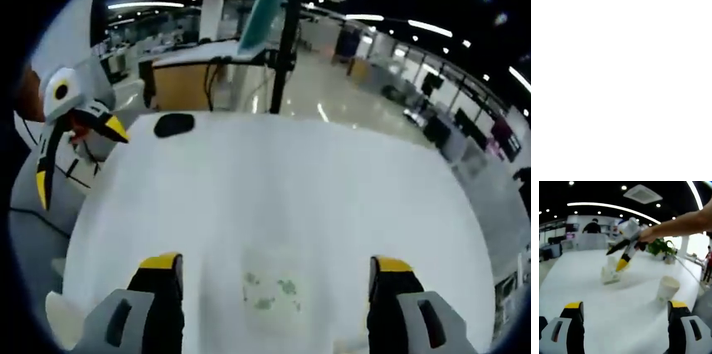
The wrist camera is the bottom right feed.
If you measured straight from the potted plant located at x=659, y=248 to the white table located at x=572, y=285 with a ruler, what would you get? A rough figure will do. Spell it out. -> eight hundred forty-three millimetres
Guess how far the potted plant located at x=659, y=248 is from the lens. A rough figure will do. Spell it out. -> seven hundred seventy-nine millimetres
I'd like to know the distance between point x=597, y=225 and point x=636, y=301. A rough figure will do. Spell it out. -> two thousand four hundred fifty-seven millimetres
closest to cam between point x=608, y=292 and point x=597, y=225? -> point x=608, y=292
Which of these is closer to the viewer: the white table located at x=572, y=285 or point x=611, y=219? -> the white table located at x=572, y=285
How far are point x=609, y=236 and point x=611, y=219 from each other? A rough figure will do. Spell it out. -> one thousand two hundred ninety-nine millimetres
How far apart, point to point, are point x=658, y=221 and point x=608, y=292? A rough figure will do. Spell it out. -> six thousand one hundred sixteen millimetres
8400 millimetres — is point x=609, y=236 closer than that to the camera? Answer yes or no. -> yes
